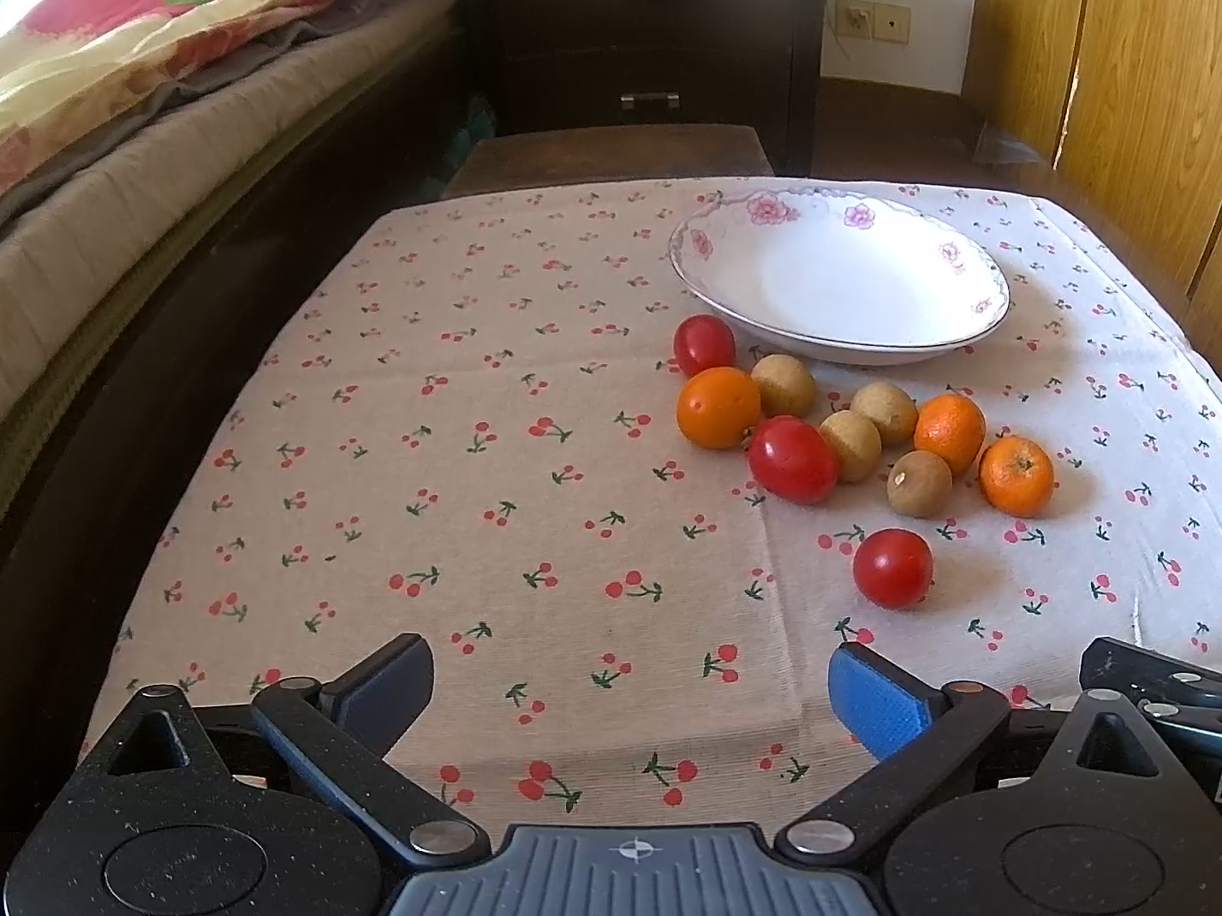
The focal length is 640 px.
Input: If you rotated this photo by 180 degrees, would the tomato @ x=791, y=460 be the higher of the two, compared with the dark dresser?
[a] yes [b] no
Output: [a]
Input: Printing this photo line by line beginning at the top, would the dark dresser start printing later than the tomato @ x=791, y=460?
[a] yes [b] no
Output: [b]
Input: Pushing the white flowered bowl @ x=830, y=275 rightward: does that bring it nearer the image centre?
[a] yes [b] no
Output: [b]
